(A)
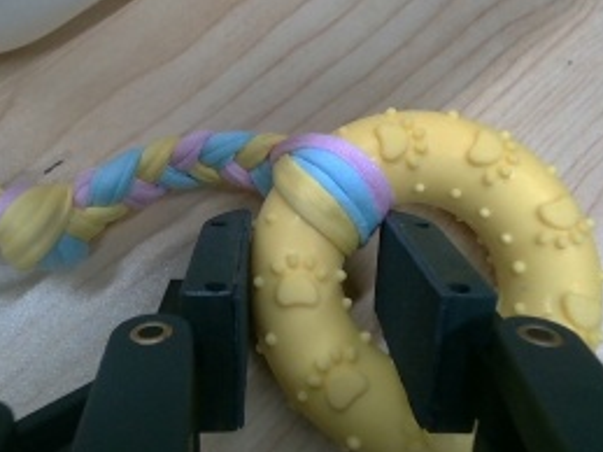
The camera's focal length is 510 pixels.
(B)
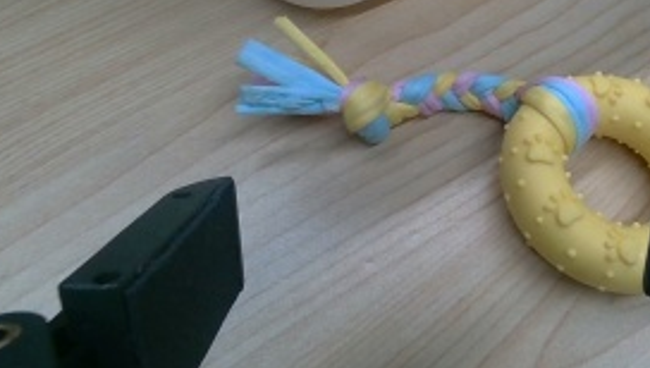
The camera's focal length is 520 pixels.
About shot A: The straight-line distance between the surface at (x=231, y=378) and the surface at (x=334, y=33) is 0.10m.
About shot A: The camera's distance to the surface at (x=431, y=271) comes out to 0.07m.
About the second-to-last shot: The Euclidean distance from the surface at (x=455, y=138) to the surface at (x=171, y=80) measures 0.07m.
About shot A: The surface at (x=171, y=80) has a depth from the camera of 0.13m.
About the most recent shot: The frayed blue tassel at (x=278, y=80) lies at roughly 0.16m from the camera.
